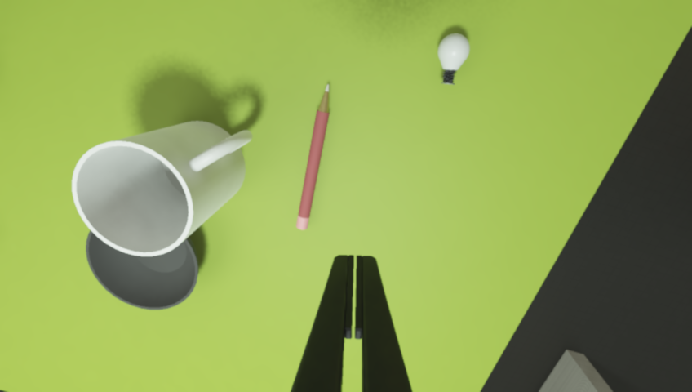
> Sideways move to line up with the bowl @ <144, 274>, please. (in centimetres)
Left by 23.8 cm
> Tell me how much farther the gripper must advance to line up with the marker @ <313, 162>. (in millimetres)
199 mm
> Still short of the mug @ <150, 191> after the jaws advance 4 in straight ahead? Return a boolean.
True
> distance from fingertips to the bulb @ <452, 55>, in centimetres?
22.0 cm
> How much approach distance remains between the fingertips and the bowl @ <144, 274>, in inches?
7.2 in
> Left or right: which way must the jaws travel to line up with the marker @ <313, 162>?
Left
